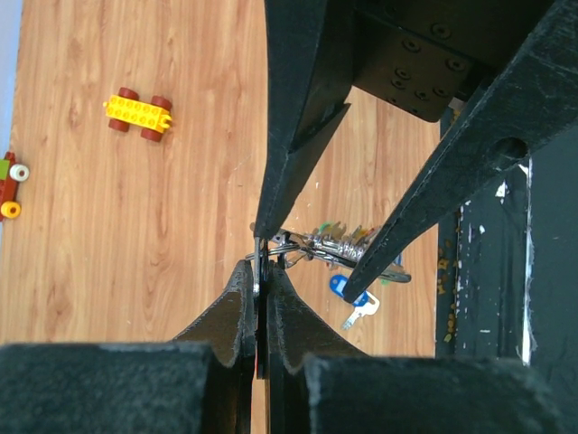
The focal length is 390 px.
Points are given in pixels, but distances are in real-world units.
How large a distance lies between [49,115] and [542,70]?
0.734m

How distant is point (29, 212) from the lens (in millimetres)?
633

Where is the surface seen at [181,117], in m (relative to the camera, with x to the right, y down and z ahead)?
(-0.154, -0.143, 0.551)

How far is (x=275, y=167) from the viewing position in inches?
5.24

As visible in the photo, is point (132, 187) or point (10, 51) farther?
point (10, 51)

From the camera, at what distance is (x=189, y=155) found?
0.542 meters

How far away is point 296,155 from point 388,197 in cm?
34.0

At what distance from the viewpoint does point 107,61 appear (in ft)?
1.980

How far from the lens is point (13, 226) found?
25.32 inches

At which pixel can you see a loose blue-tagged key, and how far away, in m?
[366,309], 0.451 m

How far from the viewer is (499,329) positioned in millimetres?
408

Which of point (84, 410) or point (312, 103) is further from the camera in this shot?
point (312, 103)

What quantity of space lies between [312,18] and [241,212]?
16.46 inches

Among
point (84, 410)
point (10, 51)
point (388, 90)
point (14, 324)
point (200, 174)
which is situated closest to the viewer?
point (84, 410)

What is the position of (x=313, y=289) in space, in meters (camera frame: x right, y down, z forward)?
(0.029, 0.087, 0.471)

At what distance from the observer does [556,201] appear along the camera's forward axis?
0.400 metres

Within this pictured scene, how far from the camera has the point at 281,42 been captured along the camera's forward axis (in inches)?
4.21

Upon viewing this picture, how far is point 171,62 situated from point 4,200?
36.9 centimetres
